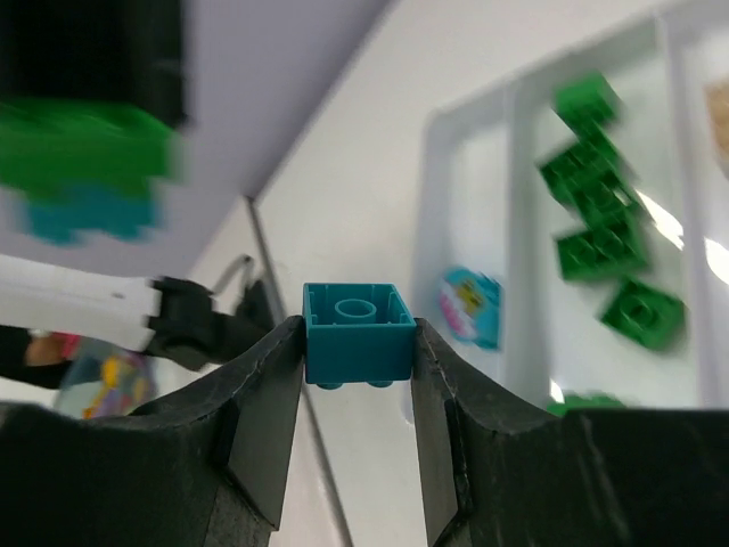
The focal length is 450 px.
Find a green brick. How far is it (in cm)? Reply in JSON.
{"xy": [649, 316], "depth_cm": 24.0}
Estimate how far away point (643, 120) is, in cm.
29.7
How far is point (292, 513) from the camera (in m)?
0.444
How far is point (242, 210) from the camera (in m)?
0.748
